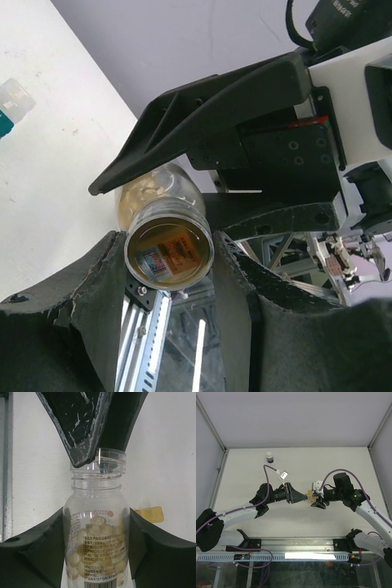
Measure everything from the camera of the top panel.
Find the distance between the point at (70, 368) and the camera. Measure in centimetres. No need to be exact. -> roughly 5 cm
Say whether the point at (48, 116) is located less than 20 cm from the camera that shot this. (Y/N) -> N
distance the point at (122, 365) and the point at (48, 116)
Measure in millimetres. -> roughly 430 mm
